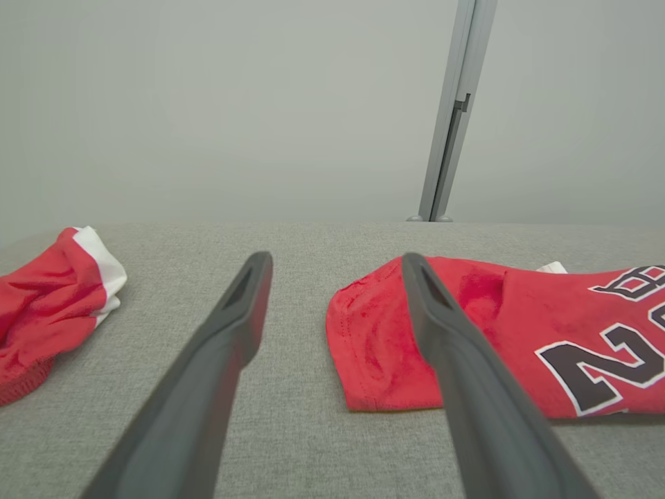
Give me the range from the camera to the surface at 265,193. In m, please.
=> 0.726
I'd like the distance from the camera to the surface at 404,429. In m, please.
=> 0.197
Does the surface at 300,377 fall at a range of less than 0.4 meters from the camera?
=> yes
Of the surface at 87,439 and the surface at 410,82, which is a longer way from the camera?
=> surface at 410,82
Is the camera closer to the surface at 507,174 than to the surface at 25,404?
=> no
